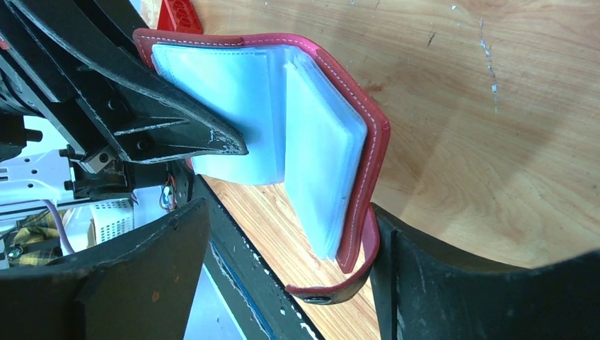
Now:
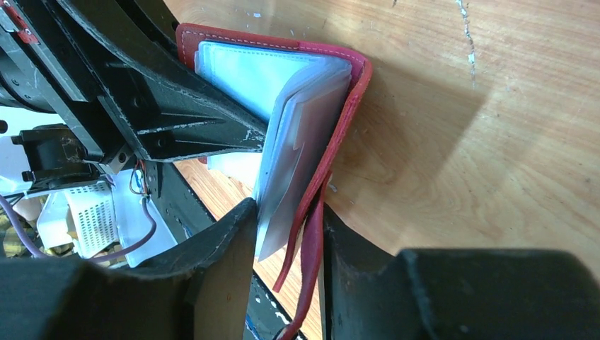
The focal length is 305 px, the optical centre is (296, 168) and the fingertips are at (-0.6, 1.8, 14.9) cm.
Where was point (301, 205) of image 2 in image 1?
[353, 209]
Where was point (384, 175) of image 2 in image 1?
[416, 186]
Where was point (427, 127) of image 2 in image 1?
[455, 144]
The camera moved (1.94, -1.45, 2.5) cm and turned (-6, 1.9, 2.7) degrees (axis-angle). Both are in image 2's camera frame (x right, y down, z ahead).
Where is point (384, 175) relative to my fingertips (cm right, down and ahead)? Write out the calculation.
Same point in image 1: (416, 186)
Lens distortion: small
With the camera's turn undone = (416, 186) rotated by (6, -1.9, -2.7) degrees = (404, 149)
Parallax in y = 149 − 175 = -26 px
Pixels from centre = 149 − 168 = -19 px
Depth = (focal length × move down − pixels from centre × move ahead) ÷ parallax = (305 × (-1.45) − (-19) × 2.5) ÷ (-26) = (-442.25 − (-47.5)) ÷ (-26) = -394.75 ÷ (-26) = 15.2 cm
Right of the camera = (x − centre x) × depth ÷ focal length = (384 − 296) × 15.2 ÷ 305 = 4.4 cm
Down from the camera = (y − centre y) × depth ÷ focal length = (175 − 168) × 15.2 ÷ 305 = 0.3 cm
Offset = (right, down, depth) − fingertips = (4.4, 0.3, 15.2) − (-0.6, 1.8, 14.9) = (5.0, -1.5, 0.3) cm
Between the fingers? maybe
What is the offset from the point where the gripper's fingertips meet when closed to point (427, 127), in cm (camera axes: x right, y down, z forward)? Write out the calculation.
Same point in image 1: (455, 144)
Lens distortion: small
With the camera's turn undone = (455, 144) rotated by (6, -1.9, -2.7) degrees = (443, 105)
Parallax in y = 105 − 127 = -22 px
Pixels from centre = 105 − 168 = -63 px
Depth = (focal length × move down − pixels from centre × move ahead) ÷ parallax = (305 × (-1.45) − (-63) × 2.5) ÷ (-22) = (-442.25 − (-157.5)) ÷ (-22) = -284.75 ÷ (-22) = 12.9 cm
Right of the camera = (x − centre x) × depth ÷ focal length = (427 − 296) × 12.9 ÷ 305 = 5.5 cm
Down from the camera = (y − centre y) × depth ÷ focal length = (127 − 168) × 12.9 ÷ 305 = -1.7 cm
Offset = (right, down, depth) − fingertips = (5.5, -1.7, 12.9) − (-0.6, 1.8, 14.9) = (6.1, -3.5, -2.0) cm
Between the fingers? no
